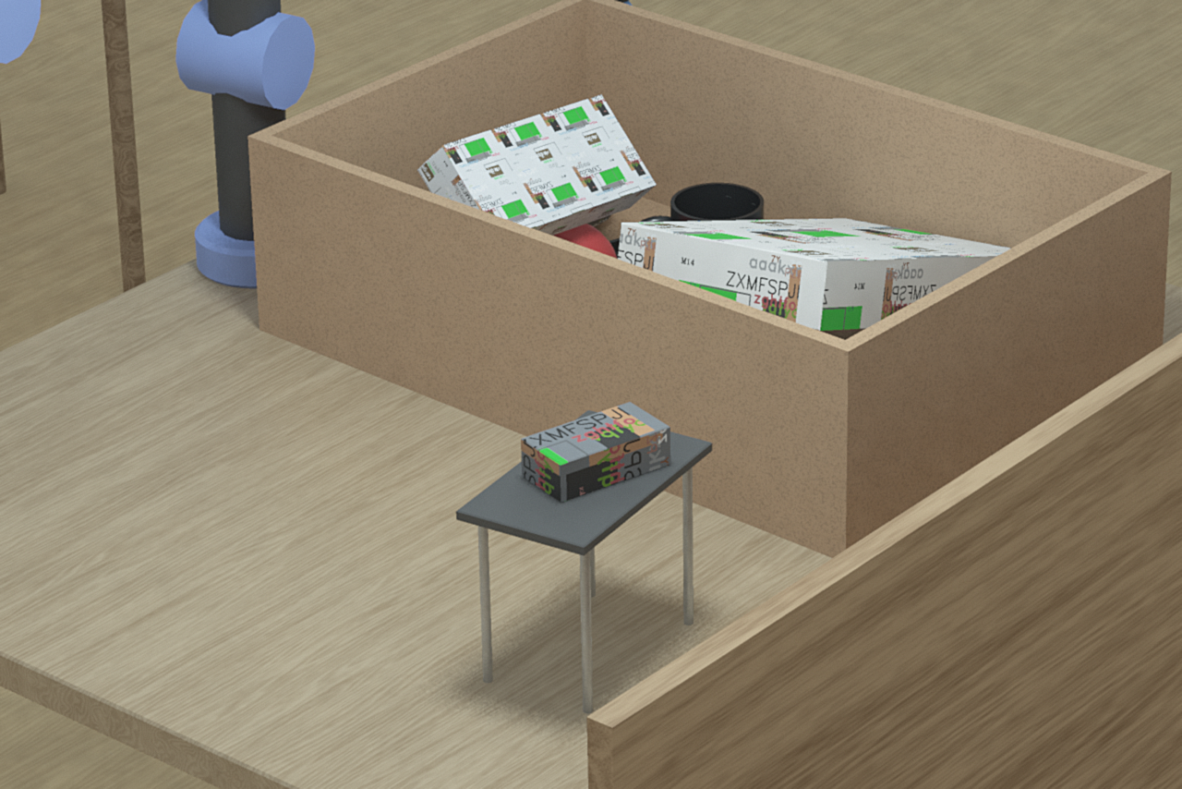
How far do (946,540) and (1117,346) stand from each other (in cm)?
50.2

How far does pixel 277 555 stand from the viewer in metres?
2.966

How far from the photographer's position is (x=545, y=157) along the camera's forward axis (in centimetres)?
322.4

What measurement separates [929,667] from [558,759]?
25.4cm

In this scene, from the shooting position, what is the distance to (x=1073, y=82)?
546.1cm

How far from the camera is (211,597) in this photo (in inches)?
114.71

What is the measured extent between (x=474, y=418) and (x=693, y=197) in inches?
11.68

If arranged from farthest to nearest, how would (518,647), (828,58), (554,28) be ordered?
(828,58) > (554,28) > (518,647)

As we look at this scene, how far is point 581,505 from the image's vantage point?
273.6 centimetres

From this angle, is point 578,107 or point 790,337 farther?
point 578,107

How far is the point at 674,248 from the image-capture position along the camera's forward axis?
121.69 inches

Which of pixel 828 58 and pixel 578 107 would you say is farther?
pixel 828 58

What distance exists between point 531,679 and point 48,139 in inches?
105.60

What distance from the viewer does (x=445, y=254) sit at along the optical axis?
3114 millimetres

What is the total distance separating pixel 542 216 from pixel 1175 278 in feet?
6.159

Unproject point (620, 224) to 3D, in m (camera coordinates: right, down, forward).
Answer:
(0.025, -0.144, 3.462)

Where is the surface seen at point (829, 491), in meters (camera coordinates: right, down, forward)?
(0.171, 0.069, 2.926)

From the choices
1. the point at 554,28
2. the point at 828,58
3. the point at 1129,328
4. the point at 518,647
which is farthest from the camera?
the point at 828,58

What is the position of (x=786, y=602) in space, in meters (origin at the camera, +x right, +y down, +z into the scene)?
(0.123, 0.131, 2.576)

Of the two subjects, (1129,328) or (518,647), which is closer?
(518,647)

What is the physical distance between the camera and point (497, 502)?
274.3 cm

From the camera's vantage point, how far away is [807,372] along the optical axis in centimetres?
289.9

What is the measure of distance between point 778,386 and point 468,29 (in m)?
2.807
